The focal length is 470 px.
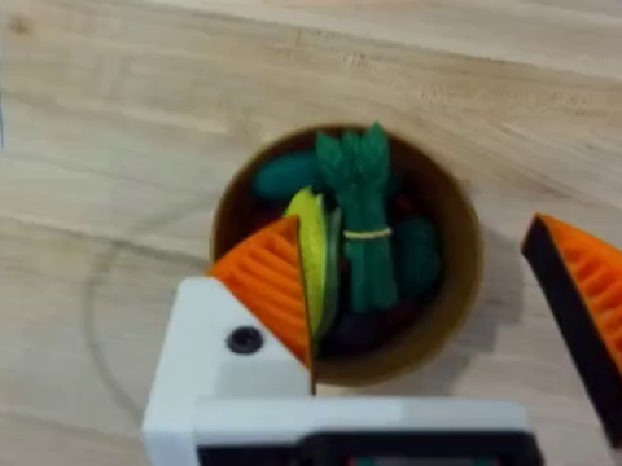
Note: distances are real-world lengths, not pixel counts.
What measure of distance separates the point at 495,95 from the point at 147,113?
27.4 cm

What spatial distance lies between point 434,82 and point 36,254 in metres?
0.333

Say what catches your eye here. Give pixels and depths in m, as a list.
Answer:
- bucket (460, 259): 0.273 m
- vegetable (363, 215): 0.257 m

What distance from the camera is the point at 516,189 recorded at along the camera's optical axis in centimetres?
35.7

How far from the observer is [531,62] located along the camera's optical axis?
376mm

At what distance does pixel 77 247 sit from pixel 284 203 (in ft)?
0.590

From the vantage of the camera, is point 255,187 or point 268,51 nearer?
point 255,187

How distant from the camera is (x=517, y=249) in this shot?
348mm

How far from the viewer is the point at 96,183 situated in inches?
14.27

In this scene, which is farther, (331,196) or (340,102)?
(340,102)

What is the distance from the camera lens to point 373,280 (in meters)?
0.256

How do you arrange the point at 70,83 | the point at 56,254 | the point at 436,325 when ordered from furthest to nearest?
the point at 70,83, the point at 56,254, the point at 436,325

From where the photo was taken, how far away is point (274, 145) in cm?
27.2

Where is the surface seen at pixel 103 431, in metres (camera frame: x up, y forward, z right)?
(-0.140, 0.327, -0.146)

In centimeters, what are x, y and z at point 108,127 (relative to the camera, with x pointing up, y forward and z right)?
(8.4, 37.2, -16.1)

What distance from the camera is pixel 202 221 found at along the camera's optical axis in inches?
14.00

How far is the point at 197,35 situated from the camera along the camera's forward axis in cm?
38.6

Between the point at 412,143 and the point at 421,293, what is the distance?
0.089m
